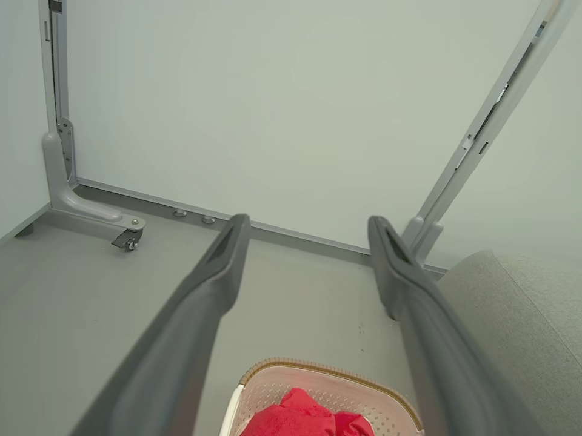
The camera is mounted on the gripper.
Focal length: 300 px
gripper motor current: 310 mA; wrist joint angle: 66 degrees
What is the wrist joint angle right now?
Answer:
66 degrees
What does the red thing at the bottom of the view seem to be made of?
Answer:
It looks like it's made of soft fabric.
Tell me the distance from the viewpoint to the spot seen at (300,419). No need to be exact.
Answer:
~0.41 metres
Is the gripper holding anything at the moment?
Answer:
No, its fingers are open and there is nothing between them.
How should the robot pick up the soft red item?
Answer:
Pinch a fold and lift gently
